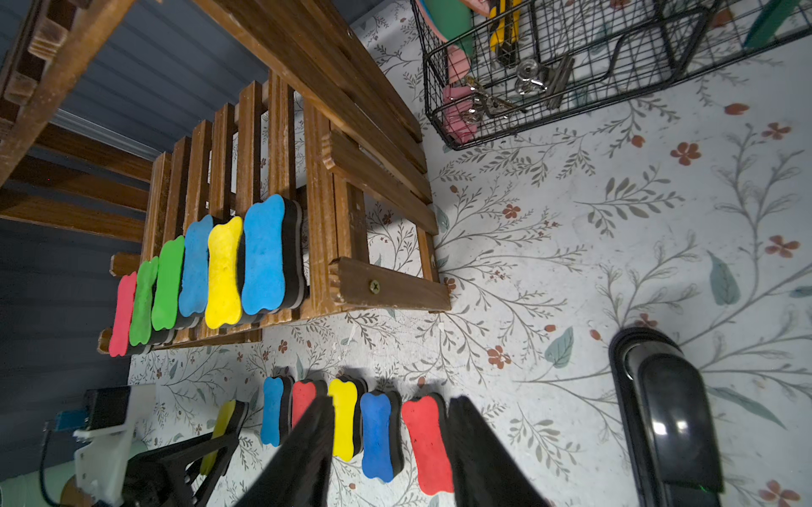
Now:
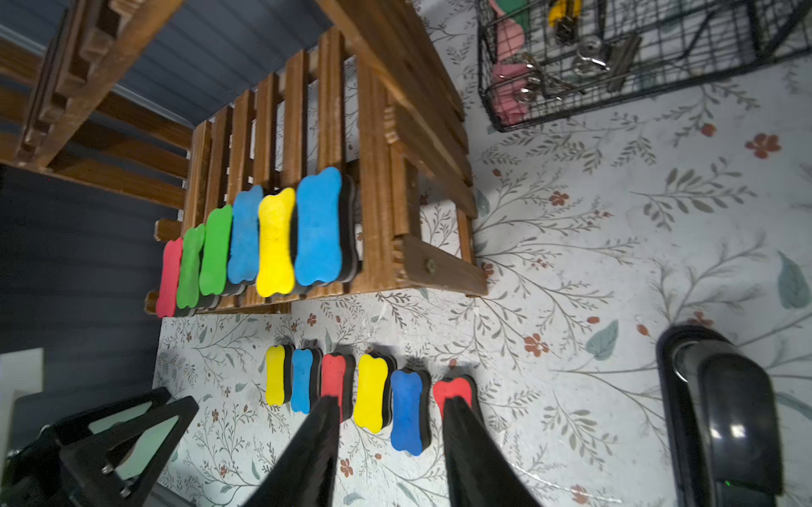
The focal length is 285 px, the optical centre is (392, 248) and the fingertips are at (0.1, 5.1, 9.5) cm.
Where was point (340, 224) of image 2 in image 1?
[284, 251]
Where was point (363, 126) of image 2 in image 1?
[309, 152]
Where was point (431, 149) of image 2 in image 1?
[378, 171]
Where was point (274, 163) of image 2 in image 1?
[229, 192]
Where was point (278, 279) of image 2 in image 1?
[226, 310]
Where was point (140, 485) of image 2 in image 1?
out of view
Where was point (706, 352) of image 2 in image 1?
[645, 354]
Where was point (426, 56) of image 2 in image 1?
[372, 83]
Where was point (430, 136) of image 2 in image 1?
[378, 159]
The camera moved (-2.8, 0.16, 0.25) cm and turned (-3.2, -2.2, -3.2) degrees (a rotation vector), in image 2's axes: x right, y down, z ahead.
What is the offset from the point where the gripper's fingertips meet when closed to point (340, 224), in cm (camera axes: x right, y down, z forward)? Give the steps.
Same point in image 1: (284, 251)
Lens distortion: small
With the camera's turn undone = (284, 251) rotated by (3.2, 2.2, 3.2) degrees = (297, 229)
Shift in x = 297 - 340 = -43 px
Pixels from centre = 297 - 392 = -95 px
Depth = (focal length * move right - pixels from centre * move ahead) / shift = (285 * (-2.8) - (-95) * 0.25) / (-43) = (-798 - (-23.75)) / (-43) = -774.25 / (-43) = 18.0 cm
Right of the camera = (x - centre x) * depth / focal length = (340 - 392) * 18.0 / 285 = -3.3 cm
Down from the camera = (y - centre y) * depth / focal length = (224 - 248) * 18.0 / 285 = -1.5 cm
From the fingertips = (right, down, depth) - fingertips = (-3.3, -1.5, 18.0) - (0.1, 5.1, 9.5) = (-3.4, -6.6, 8.5) cm
Would closing now pinch that exact spot? no
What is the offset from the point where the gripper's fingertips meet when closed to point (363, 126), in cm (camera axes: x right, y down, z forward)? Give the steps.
Same point in image 1: (309, 152)
Lens distortion: small
With the camera's turn undone = (309, 152) rotated by (3.2, 2.2, 3.2) degrees = (325, 131)
Shift in x = 325 - 363 = -38 px
Pixels from centre = 325 - 392 = -67 px
Depth = (focal length * move right - pixels from centre * move ahead) / shift = (285 * (-2.8) - (-67) * 0.25) / (-38) = (-798 - (-16.75)) / (-38) = -781.25 / (-38) = 20.6 cm
Right of the camera ≈ -2.1 cm
Down from the camera ≈ -8.2 cm
From the fingertips = (right, down, depth) - fingertips = (-2.1, -8.2, 20.6) - (0.1, 5.1, 9.5) = (-2.2, -13.3, 11.1) cm
Would closing now pinch that exact spot? no
